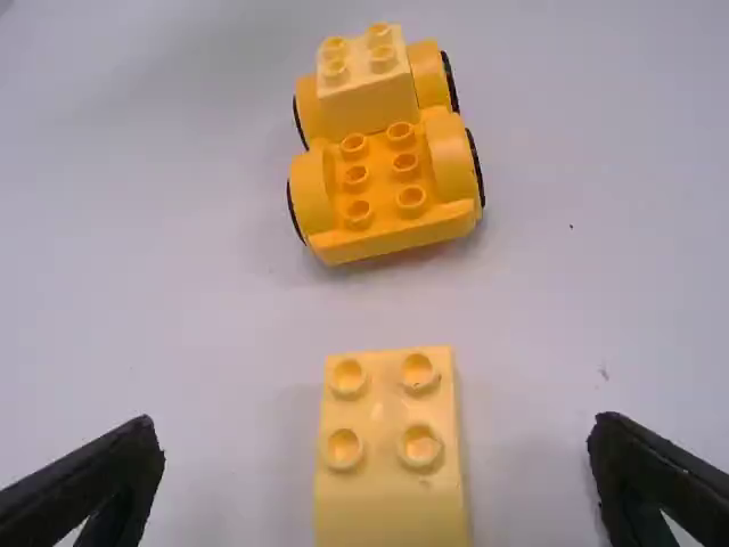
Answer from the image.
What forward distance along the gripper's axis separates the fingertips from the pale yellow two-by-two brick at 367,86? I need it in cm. 8.5 centimetres
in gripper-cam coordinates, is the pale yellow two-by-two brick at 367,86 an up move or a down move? up
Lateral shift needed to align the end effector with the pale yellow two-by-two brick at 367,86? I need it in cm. 0.3 centimetres to the left
